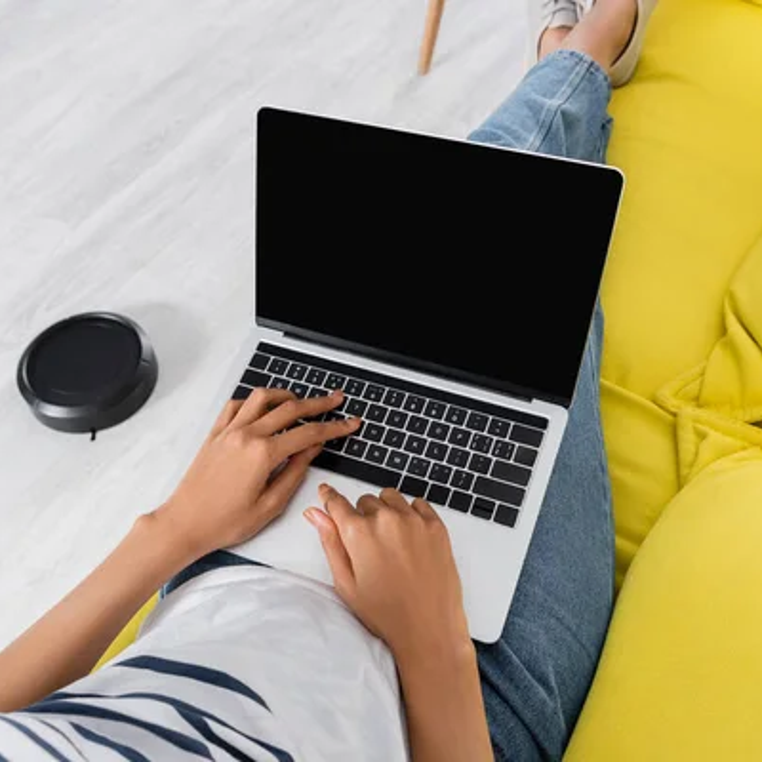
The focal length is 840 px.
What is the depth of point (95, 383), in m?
1.32
